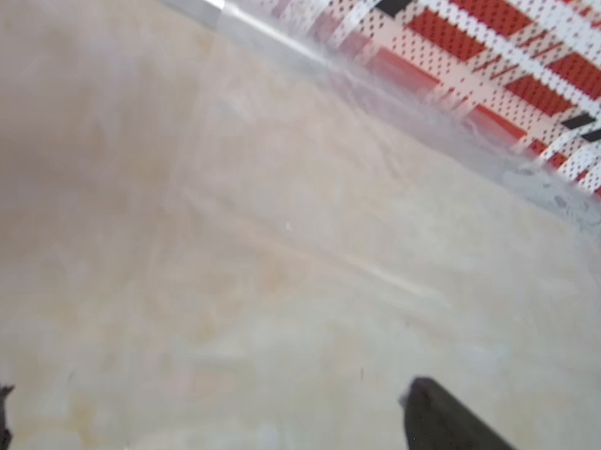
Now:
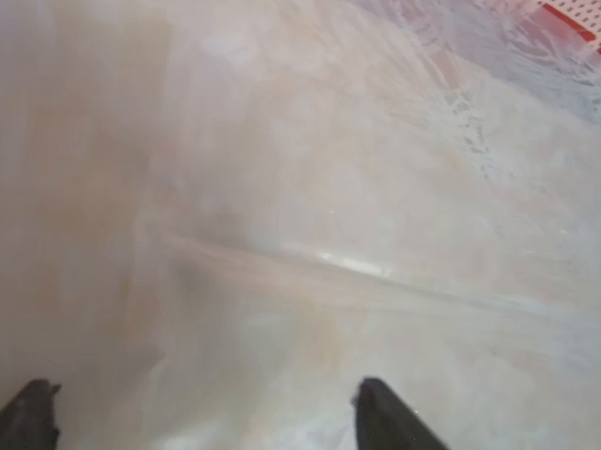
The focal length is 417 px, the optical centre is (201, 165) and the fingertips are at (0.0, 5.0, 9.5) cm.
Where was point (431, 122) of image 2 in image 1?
[370, 166]
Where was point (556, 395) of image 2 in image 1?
[459, 366]
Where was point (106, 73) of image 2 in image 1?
[162, 102]
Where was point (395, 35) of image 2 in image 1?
[349, 110]
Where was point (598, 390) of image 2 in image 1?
[501, 378]
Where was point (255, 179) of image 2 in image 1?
[243, 173]
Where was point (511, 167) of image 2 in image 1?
[435, 208]
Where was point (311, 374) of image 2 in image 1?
[267, 291]
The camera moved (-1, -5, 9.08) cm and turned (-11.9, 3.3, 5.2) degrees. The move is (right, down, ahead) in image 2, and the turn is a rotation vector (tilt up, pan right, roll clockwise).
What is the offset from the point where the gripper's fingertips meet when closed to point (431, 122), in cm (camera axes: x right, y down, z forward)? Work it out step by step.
Match in image 1: (370, 166)
Lens distortion: small
Without the rotation = (370, 166) rotated by (11.9, -3.3, -5.2) degrees = (342, 65)
Disparity in x = 342 - 431 = -89 px
Pixels from centre = 342 - 201 = 141 px
Depth = (focal length * move right - pixels from centre * move ahead) / disparity = (417 * (-1) - 141 * 9.08) / (-89) = (-417 - 1280.28) / (-89) = -1697.28 / (-89) = 19.1 cm
Right of the camera = (x - centre x) * depth / focal length = (431 - 201) * 19.1 / 417 = 10.5 cm
Down from the camera = (y - centre y) * depth / focal length = (122 - 165) * 19.1 / 417 = -2.0 cm
From the fingertips = (right, down, depth) - fingertips = (10.5, -2.0, 19.1) - (0.0, 5.0, 9.5) = (10.5, -7.0, 9.6) cm
Between the fingers? no
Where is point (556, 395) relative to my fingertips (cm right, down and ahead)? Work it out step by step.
Match in image 1: (459, 366)
Lens distortion: small
Without the rotation = (459, 366) rotated by (11.9, -3.3, -5.2) degrees = (423, 243)
Disparity in y = 243 - 395 = -152 px
Pixels from centre = 243 - 165 = 78 px
Depth = (focal length * move down - pixels from centre * move ahead) / disparity = (417 * (-5) - 78 * 9.08) / (-152) = (-2085 - 708.24) / (-152) = -2793.24 / (-152) = 18.4 cm
Right of the camera: about 15.7 cm
Down from the camera: about 9.5 cm
From the fingertips = (right, down, depth) - fingertips = (15.7, 9.5, 18.4) - (0.0, 5.0, 9.5) = (15.7, 4.5, 8.9) cm
Between the fingers? no
